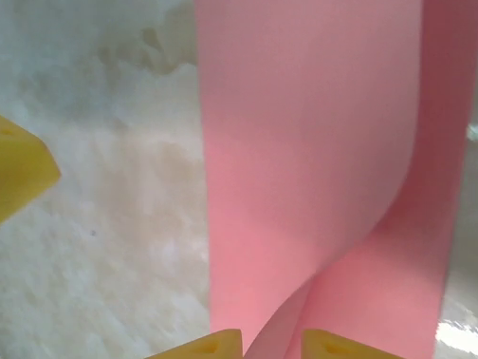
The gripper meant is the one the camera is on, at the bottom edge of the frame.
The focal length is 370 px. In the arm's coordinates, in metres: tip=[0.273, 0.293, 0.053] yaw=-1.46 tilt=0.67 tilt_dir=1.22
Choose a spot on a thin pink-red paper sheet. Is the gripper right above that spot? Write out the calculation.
Thin pink-red paper sheet: at (339, 75)
Going straight down, the gripper lands at: (346, 290)
Offset right in the image ≈ -0.003 m
Offset up in the image ≈ 0.072 m
Image right, in the arm's axes = (cos(yaw), sin(yaw)) = (cos(-1.46), sin(-1.46)) = (0.111, -0.994)
Image up, in the arm's axes = (-sin(yaw), cos(yaw)) = (0.994, 0.111)
Move = offset right * image right + offset up * image up = -0.003 * (0.111, -0.994) + 0.072 * (0.994, 0.111) = (0.071, 0.011) m
Goal = tip + move = (0.273, 0.293) + (0.071, 0.011) = (0.344, 0.304) m
Length of the move = sqrt(0.071^2 + 0.011^2) = 0.072 m
Lined up (within 0.02 m)? 0.072 >= 0.02, so no
